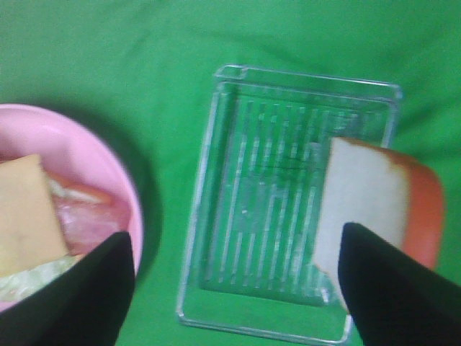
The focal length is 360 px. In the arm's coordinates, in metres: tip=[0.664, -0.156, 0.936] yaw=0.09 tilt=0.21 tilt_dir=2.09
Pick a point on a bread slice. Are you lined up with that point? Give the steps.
Bread slice: at (377, 187)
Going straight down, the gripper lands at: (244, 157)
Error right in the picture: about 0.077 m
Error up in the picture: about 0.001 m
Picture right, in the arm's axes = (cos(yaw), sin(yaw)) = (cos(0.09), sin(0.09)) = (0.996, 0.090)
Picture up, in the arm's axes = (-sin(yaw), cos(yaw)) = (-0.090, 0.996)
Move = error right * picture right + error up * picture up = 0.077 * (0.996, 0.090) + 0.001 * (-0.090, 0.996) = (0.077, 0.008) m
New position = tip + move = (0.664, -0.156) + (0.077, 0.008) = (0.741, -0.148) m
Distance to move = sqrt(0.077^2 + 0.008^2) = 0.077 m
Lined up (within 0.02 m)? 0.077 >= 0.02, so no
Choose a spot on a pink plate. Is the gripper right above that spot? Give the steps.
Pink plate: at (73, 153)
Going straight down, the gripper lands at: (244, 157)
Error right in the picture: about -0.147 m
Error up in the picture: about 0.002 m
Picture right, in the arm's axes = (cos(yaw), sin(yaw)) = (cos(0.09), sin(0.09)) = (0.996, 0.090)
Picture up, in the arm's axes = (-sin(yaw), cos(yaw)) = (-0.090, 0.996)
Move = error right * picture right + error up * picture up = -0.147 * (0.996, 0.090) + 0.002 * (-0.090, 0.996) = (-0.147, -0.011) m
New position = tip + move = (0.664, -0.156) + (-0.147, -0.011) = (0.517, -0.167) m
Distance to move = sqrt((-0.147)^2 + (-0.011)^2) = 0.147 m
Lined up (within 0.02 m)? 0.147 >= 0.02, so no
